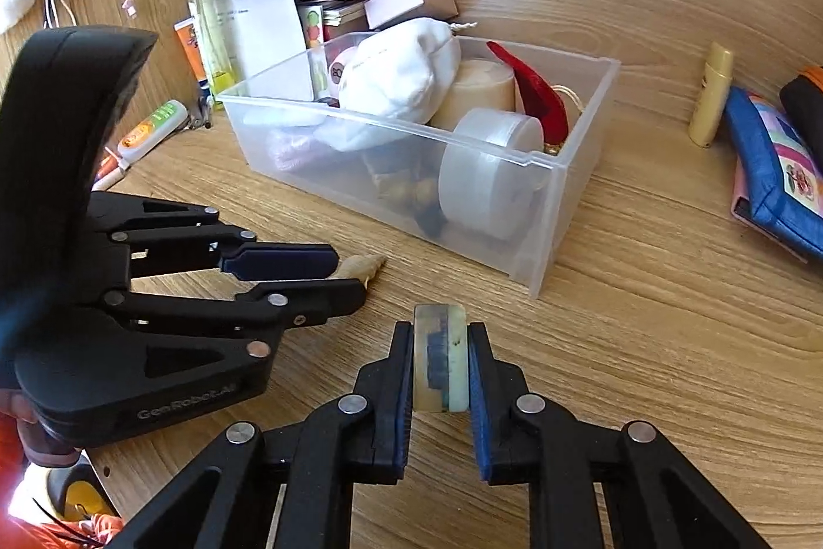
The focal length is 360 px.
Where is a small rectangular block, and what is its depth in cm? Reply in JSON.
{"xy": [438, 356], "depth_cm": 10.7}
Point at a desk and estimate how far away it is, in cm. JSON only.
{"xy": [646, 355], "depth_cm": 14.7}
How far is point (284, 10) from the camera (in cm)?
30.2
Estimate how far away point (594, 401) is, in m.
0.135
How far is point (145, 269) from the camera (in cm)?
12.4
